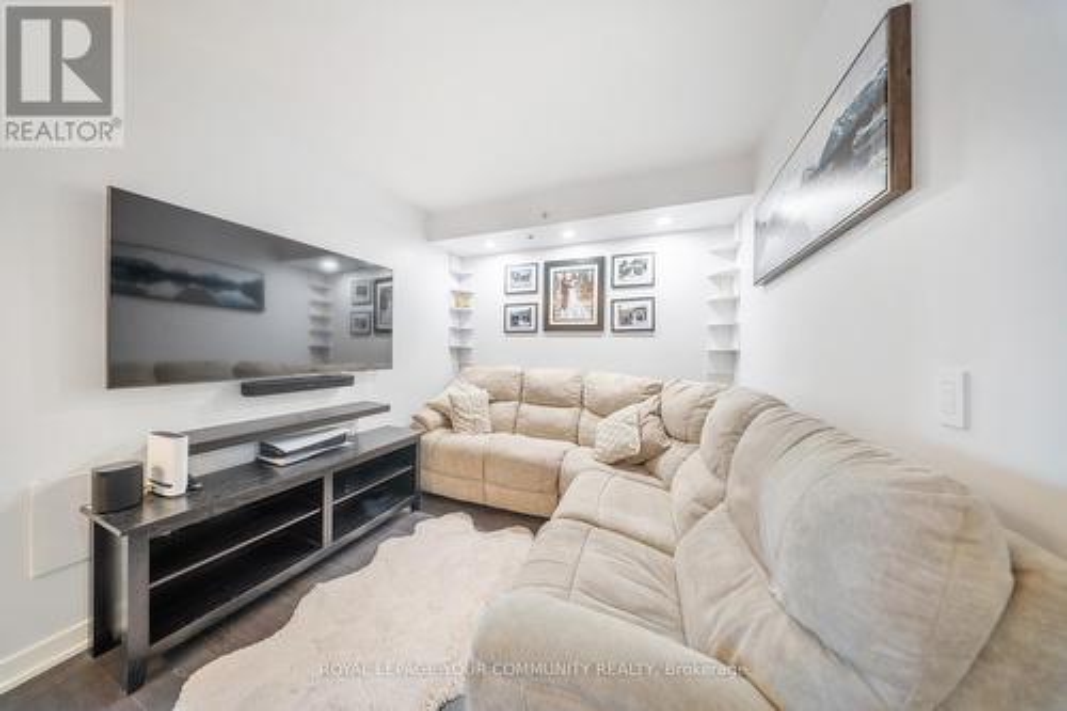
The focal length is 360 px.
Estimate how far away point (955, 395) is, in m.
0.774
